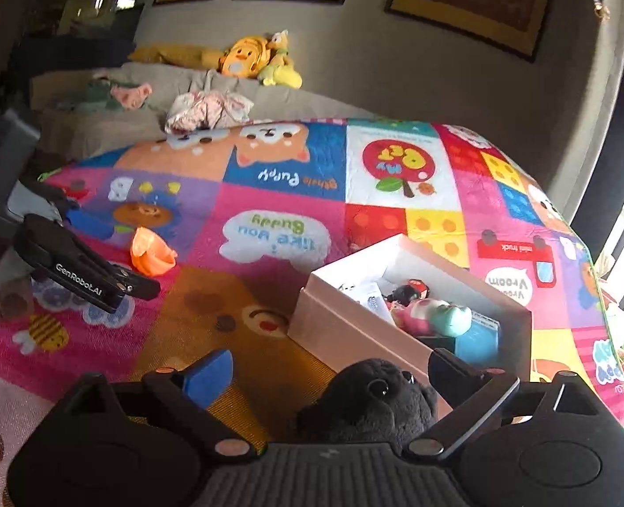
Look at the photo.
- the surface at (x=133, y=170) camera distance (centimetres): 46.5
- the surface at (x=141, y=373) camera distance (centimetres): 20.2
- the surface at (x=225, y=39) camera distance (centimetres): 157.6
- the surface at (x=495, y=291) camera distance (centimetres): 34.6
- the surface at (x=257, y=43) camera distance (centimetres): 143.9
